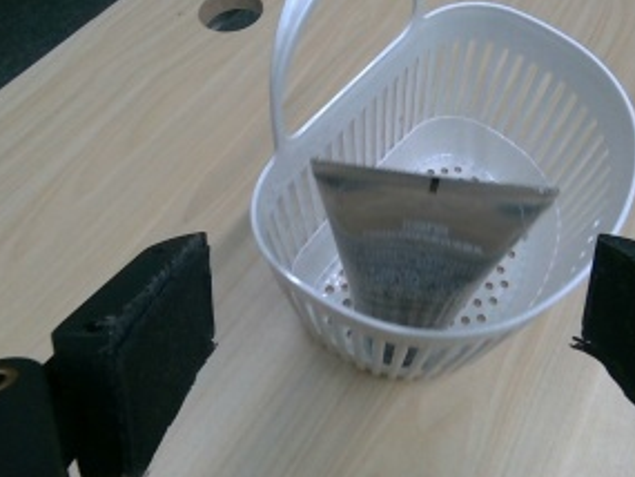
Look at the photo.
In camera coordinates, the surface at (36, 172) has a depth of 312mm.
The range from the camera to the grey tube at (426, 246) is 139mm.
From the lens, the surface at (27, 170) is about 314mm away.
